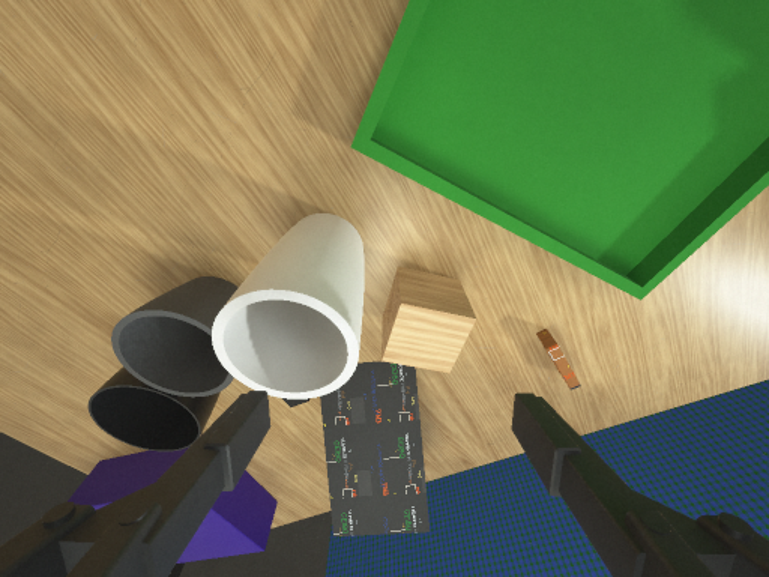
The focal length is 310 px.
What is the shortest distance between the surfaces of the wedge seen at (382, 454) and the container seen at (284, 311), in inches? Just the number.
3
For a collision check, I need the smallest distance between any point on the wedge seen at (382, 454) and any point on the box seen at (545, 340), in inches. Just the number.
4
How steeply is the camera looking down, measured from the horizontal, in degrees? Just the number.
59
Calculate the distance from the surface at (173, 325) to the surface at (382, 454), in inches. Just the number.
8
